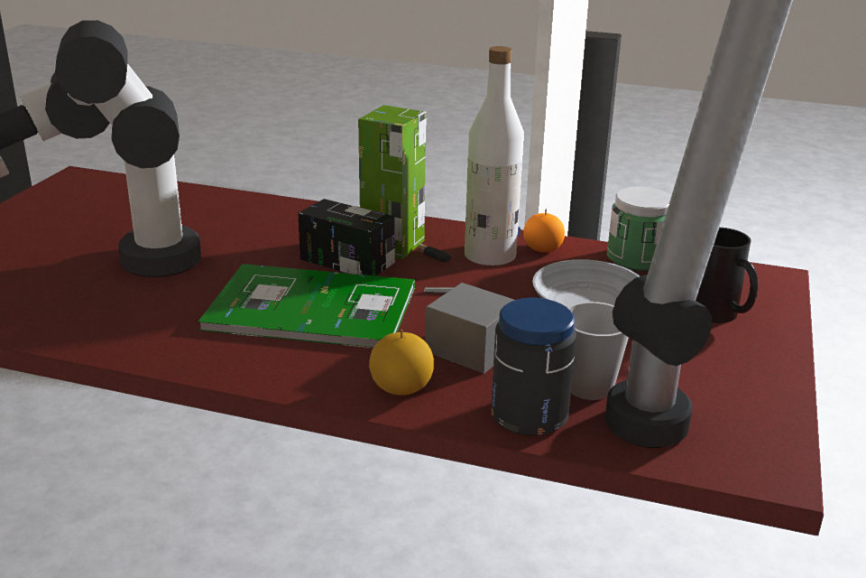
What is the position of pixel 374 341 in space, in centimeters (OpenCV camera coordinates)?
(-7.1, 6.4, 120.0)

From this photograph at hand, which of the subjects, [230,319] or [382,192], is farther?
[382,192]

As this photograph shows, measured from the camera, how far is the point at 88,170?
5.630ft

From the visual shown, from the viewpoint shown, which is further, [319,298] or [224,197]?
[224,197]

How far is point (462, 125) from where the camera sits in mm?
4873

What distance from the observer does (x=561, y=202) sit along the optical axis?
2.74m

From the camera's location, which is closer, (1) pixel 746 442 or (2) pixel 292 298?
(1) pixel 746 442

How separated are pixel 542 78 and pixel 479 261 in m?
0.96

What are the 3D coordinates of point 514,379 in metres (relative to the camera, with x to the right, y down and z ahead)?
(0.084, 0.094, 1.017)

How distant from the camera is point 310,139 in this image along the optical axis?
465.3 cm

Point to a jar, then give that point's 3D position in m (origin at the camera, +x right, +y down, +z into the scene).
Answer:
(533, 366), at (0.102, 0.079, 1.002)

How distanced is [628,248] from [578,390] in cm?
34.5

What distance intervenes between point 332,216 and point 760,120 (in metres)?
4.16

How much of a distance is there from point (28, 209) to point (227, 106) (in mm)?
3652

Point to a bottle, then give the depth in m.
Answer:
(494, 170), 1.345 m

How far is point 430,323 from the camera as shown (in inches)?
46.20

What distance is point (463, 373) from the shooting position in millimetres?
1156

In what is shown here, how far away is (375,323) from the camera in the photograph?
1.23 m

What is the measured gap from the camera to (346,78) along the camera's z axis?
5.60 metres
